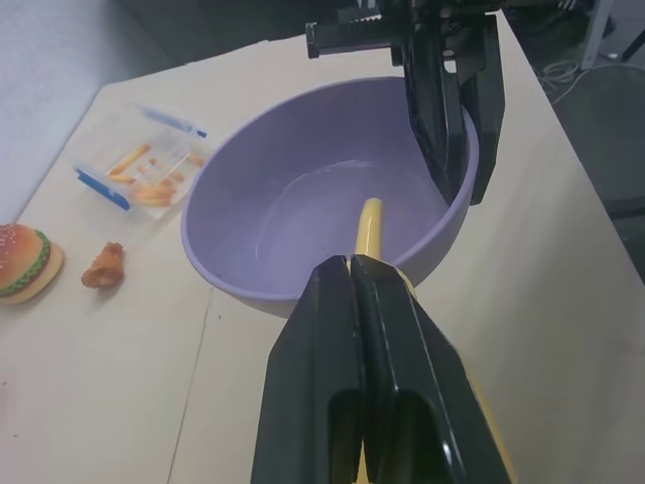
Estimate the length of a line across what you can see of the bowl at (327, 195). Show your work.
Physical span ~ 12.2 cm
Edge pixels: (182, 230), (477, 160)
Span in pixels = sqrt((477 - 182)**2 + (230 - 160)**2) = 303 px
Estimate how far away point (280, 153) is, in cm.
22.1
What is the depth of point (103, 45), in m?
0.797
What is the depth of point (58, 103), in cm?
69.8
